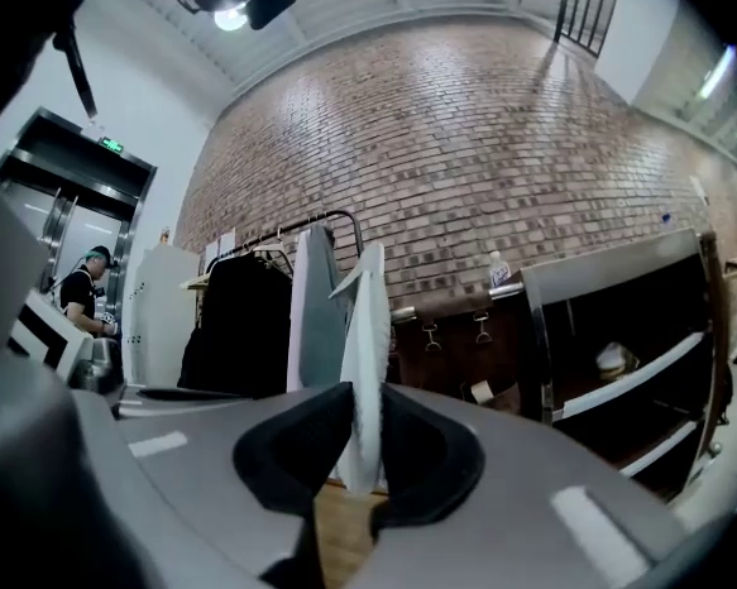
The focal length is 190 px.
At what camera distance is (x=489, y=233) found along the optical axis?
2.450 feet

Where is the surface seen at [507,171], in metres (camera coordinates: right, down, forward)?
(0.711, -0.619, 0.740)

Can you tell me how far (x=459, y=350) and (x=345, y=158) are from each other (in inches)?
47.89

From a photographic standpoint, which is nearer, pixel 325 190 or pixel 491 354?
pixel 491 354

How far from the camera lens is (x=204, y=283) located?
735 mm

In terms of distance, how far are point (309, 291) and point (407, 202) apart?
70.5 cm

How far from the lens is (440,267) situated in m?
0.798

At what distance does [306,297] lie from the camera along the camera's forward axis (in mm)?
447

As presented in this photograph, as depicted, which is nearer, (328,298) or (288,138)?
(328,298)

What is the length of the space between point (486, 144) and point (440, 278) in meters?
0.826

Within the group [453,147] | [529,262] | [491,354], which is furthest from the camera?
[453,147]

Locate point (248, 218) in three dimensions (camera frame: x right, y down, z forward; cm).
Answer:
(-89.7, -56.6, 122.5)

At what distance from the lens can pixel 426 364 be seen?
390 mm

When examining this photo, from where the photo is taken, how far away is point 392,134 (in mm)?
963

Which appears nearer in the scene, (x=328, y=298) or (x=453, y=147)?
(x=328, y=298)

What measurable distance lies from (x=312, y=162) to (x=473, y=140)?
3.330 feet

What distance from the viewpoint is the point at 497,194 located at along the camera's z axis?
750mm

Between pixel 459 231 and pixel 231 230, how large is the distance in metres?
1.579

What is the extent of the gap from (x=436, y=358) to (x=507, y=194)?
2.893ft

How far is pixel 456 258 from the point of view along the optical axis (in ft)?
2.558

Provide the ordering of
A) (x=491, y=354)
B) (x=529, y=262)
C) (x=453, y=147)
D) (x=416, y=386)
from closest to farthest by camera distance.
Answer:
(x=491, y=354) → (x=416, y=386) → (x=529, y=262) → (x=453, y=147)

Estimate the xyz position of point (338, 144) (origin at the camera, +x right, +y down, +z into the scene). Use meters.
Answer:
(-0.202, -1.006, 1.071)

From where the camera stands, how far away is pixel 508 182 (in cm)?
73.5
